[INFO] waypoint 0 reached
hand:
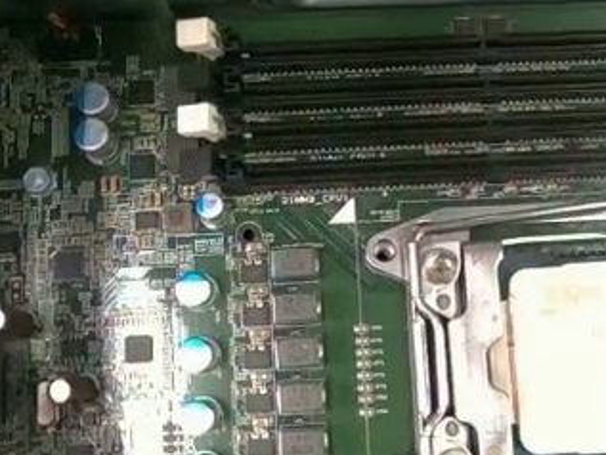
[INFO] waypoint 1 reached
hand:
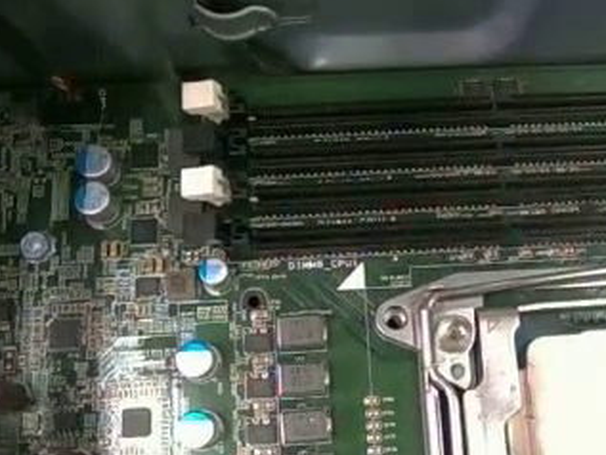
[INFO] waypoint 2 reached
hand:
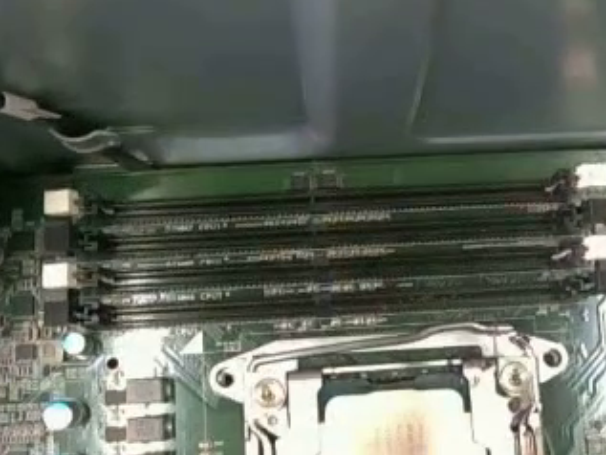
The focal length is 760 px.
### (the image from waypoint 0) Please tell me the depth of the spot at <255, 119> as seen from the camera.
19 cm.

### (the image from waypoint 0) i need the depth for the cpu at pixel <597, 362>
17 cm.

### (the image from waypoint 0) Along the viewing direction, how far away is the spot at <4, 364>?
18 cm.

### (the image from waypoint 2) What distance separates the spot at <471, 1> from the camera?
15 cm.

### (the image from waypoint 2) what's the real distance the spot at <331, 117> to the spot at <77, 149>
7 cm.

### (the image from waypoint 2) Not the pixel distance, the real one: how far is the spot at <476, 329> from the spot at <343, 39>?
10 cm.

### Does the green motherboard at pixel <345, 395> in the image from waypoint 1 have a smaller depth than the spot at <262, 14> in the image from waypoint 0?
Yes.

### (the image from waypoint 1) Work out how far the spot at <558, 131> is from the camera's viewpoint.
18 cm.

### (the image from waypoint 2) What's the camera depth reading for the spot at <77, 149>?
22 cm.

